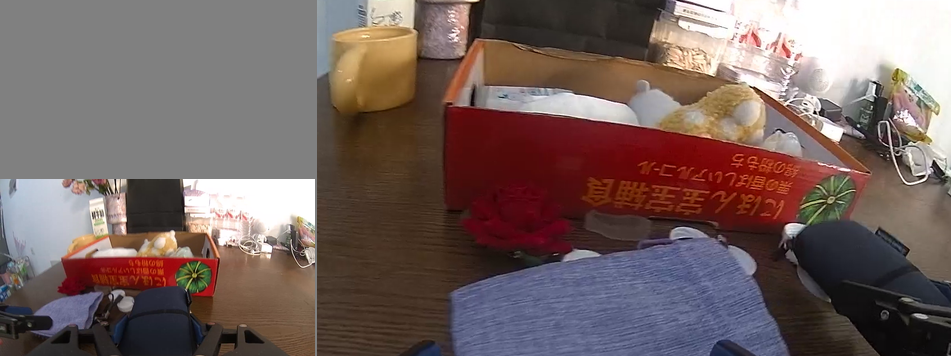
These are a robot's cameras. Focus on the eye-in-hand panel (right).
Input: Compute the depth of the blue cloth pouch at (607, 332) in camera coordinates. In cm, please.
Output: It's 17cm away.
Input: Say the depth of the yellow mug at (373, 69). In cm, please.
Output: Around 35cm.
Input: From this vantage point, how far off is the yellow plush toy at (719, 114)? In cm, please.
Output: 31cm.
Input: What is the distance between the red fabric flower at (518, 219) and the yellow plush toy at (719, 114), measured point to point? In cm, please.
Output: About 19cm apart.
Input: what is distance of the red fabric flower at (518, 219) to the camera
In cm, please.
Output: 22cm, roughly.
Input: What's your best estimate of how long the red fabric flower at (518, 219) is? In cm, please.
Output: About 6cm, I think.
